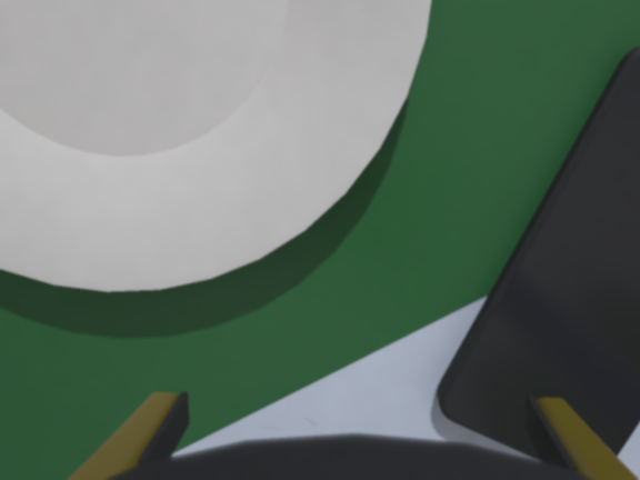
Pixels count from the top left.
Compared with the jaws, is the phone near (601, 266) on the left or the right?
right
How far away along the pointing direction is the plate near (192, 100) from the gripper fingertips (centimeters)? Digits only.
7.4
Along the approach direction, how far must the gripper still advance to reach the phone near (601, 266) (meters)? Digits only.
0.068
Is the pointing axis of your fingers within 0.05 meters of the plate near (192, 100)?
no
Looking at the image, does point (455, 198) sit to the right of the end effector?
yes
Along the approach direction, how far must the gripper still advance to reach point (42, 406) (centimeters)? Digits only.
7.9
